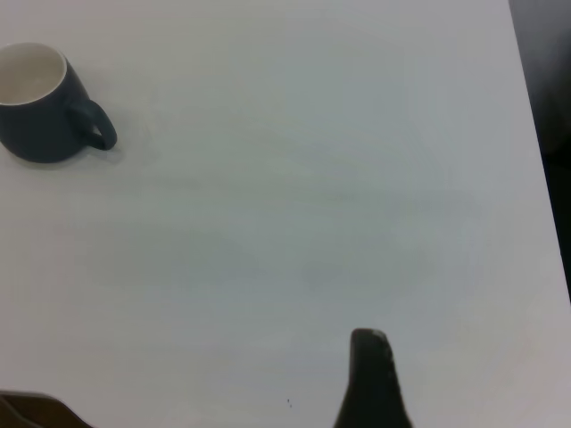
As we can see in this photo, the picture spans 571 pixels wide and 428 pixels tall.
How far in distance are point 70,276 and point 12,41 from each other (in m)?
0.32

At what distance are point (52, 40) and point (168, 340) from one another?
0.40 m

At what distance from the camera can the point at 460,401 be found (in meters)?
0.45

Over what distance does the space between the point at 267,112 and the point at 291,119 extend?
28 mm

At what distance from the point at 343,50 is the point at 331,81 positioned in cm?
5.1

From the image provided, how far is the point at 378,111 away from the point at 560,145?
634mm

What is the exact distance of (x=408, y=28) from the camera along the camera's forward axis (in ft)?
2.16

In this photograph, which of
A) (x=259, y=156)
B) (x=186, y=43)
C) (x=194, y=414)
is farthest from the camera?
(x=186, y=43)

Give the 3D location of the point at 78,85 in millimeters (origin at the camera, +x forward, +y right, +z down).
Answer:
(519, -192, -127)

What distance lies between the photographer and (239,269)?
0.51 m

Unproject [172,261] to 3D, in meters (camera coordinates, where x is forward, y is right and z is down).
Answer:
(0.509, -0.101, 0.040)

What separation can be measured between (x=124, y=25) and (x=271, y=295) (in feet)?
1.27

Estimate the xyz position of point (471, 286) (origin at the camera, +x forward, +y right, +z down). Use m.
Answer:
(0.501, 0.175, 0.063)

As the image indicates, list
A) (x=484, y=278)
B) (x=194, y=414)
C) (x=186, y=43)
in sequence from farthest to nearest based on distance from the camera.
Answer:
(x=186, y=43) > (x=484, y=278) > (x=194, y=414)

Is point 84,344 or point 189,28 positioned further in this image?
point 189,28

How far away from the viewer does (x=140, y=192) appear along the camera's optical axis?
54.4cm

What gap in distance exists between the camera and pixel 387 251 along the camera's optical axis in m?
0.52

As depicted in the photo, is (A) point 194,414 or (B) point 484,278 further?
(B) point 484,278

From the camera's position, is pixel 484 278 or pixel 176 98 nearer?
pixel 484 278

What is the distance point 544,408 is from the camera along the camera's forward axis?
0.45m

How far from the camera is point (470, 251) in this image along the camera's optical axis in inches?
20.38

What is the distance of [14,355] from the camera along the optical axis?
0.47 metres

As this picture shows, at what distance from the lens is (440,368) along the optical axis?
465 millimetres
